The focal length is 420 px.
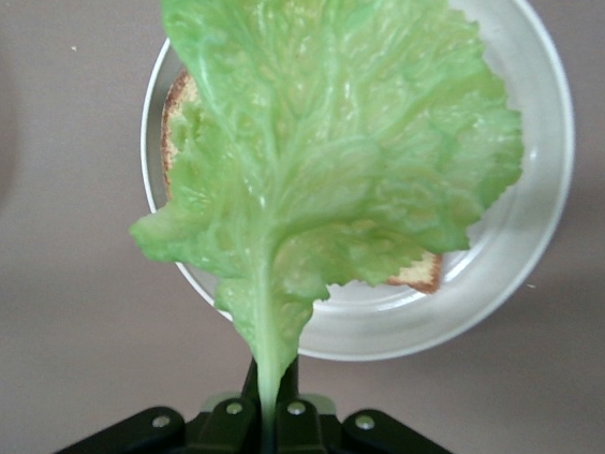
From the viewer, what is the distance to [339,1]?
0.331 ft

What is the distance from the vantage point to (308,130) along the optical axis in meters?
0.11

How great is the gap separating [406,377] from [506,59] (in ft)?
0.56

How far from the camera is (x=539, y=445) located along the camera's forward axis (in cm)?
23.0

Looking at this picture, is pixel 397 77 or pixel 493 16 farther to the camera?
pixel 493 16

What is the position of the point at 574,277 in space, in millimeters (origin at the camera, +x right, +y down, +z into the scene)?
(137, 25, 206)

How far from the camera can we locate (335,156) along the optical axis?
111 mm

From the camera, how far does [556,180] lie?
17.5cm

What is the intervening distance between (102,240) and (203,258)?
0.16m

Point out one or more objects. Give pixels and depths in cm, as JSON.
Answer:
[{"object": "lettuce leaf", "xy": [325, 160], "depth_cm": 11.2}, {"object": "bread", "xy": [419, 274], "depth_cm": 19.9}]

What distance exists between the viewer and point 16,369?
29.8 cm

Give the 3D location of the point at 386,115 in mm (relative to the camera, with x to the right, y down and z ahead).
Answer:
(22, -29, 108)

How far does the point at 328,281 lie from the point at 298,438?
5.1 cm

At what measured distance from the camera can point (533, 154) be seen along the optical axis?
0.18 m

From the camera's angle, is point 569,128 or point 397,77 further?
point 569,128

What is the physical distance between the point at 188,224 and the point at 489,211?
5.57 inches

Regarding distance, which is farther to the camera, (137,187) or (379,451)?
(137,187)

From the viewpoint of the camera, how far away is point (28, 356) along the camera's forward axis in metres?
0.29
